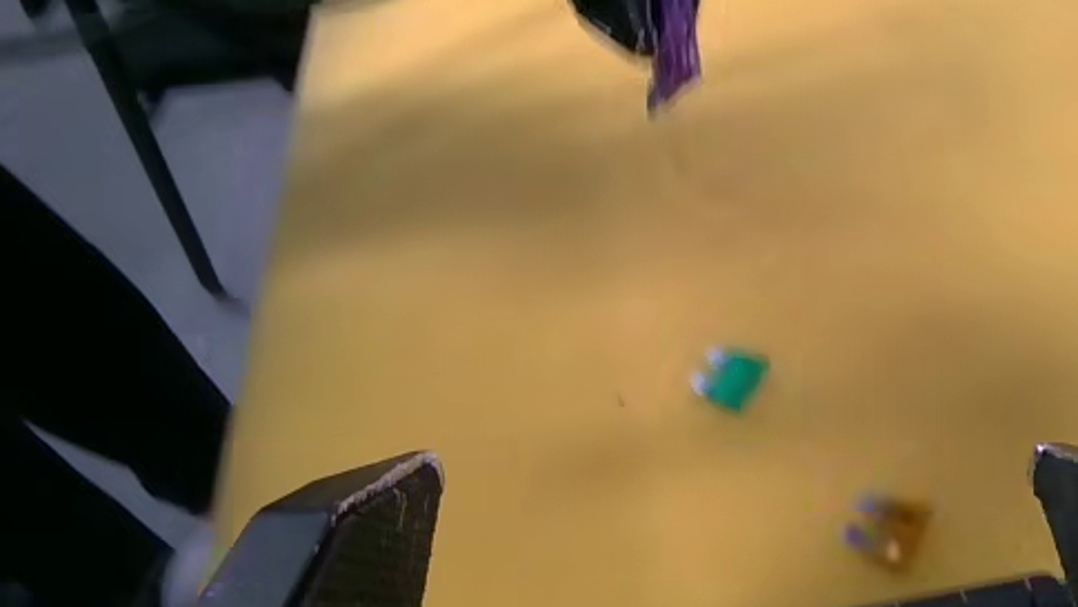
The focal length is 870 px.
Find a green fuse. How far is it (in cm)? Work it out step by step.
Position in the image: (736, 372)
Opposite edges: (713, 401), (744, 352)
Apparent span = √((744 - 713)² + (401 - 352)²) = 58 px
Actual span ≈ 1.7 cm
Depth = focal length × actual span / apparent span = 870 × 1.7 / 58 = 25.5 cm
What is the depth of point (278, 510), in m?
0.076
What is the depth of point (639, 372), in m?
0.259
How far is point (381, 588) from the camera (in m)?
0.083
